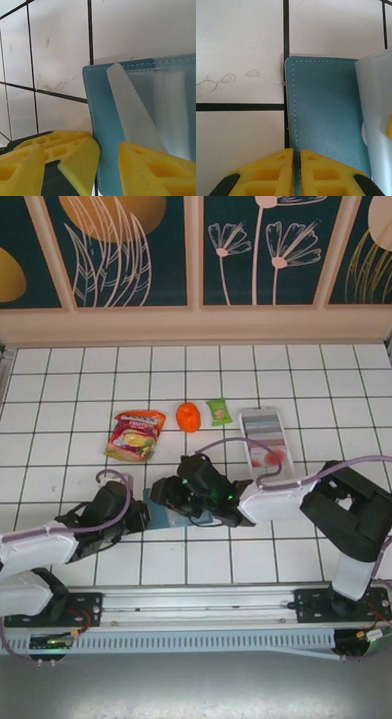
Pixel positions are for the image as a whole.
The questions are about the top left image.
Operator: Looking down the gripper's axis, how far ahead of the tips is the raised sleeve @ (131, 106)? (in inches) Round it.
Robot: 1
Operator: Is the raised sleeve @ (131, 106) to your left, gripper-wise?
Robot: No.
